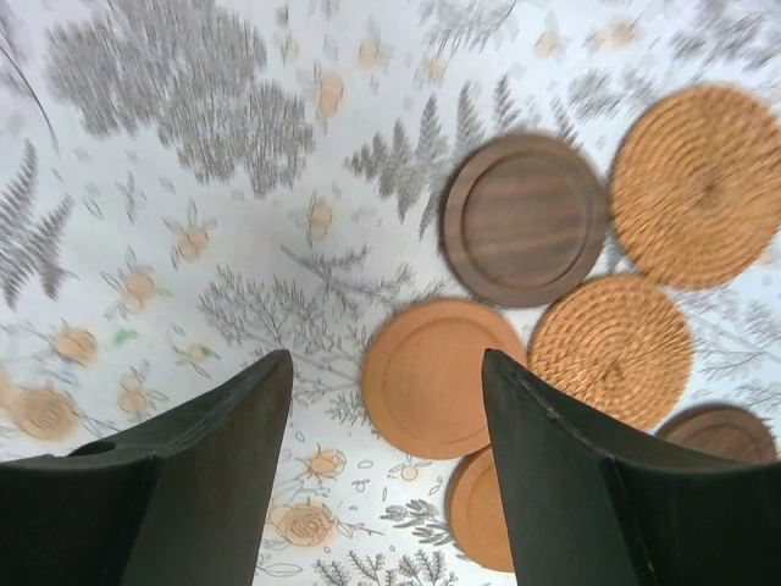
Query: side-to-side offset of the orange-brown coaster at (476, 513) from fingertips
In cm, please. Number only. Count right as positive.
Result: 5.1
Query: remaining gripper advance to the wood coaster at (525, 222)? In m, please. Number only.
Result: 0.106
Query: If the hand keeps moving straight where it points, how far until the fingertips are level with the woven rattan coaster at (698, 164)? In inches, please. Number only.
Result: 5.4
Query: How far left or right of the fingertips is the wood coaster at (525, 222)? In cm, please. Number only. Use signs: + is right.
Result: 7.0
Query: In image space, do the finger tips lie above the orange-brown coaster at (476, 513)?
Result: yes
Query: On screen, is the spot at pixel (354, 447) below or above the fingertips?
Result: below
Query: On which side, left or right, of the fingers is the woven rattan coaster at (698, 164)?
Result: right
